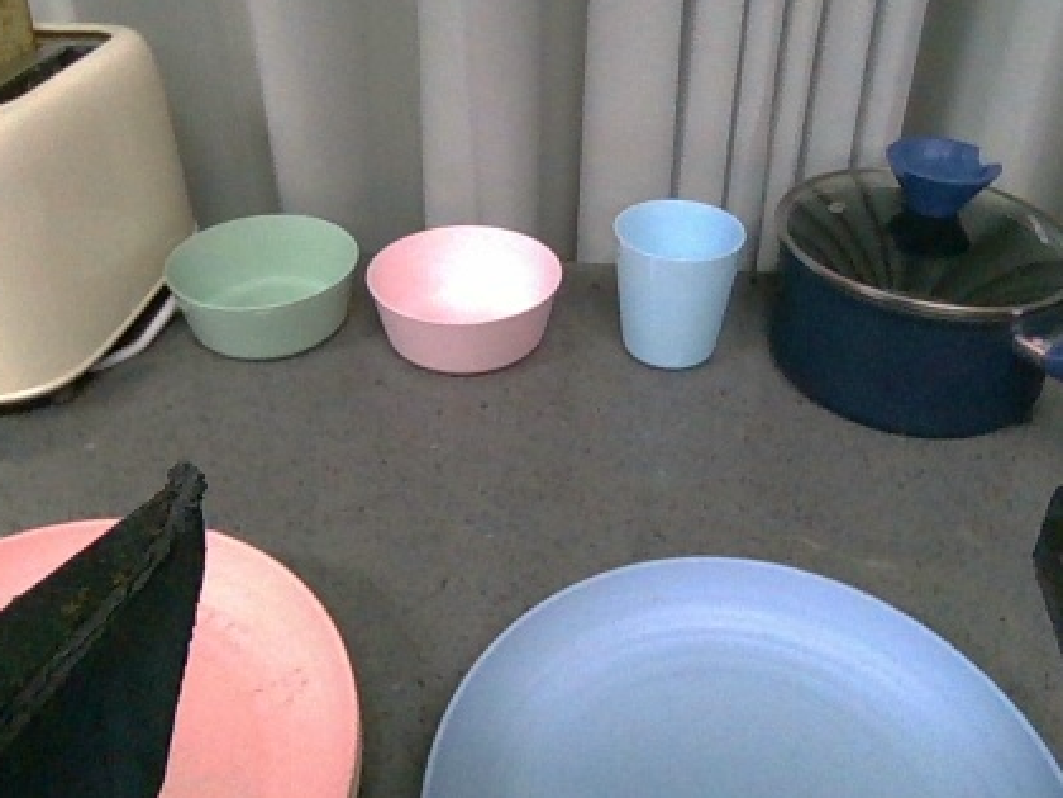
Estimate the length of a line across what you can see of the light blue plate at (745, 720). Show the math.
Physical span ≈ 21.0 cm
Edges: (444, 720), (1023, 720)
Span in pixels = 1023 - 444 = 579 px
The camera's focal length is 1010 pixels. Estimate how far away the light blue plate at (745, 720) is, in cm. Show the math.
Depth = focal length · physical span / span in pixels = 1010 · 21.0 / 579 = 36.6 cm
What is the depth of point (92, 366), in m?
0.575
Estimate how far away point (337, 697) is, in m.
0.369
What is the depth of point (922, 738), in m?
0.376
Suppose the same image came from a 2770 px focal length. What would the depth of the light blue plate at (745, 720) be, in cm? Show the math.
Depth = focal length · physical span / span in pixels = 2770 · 21.0 / 579 = 100.5 cm
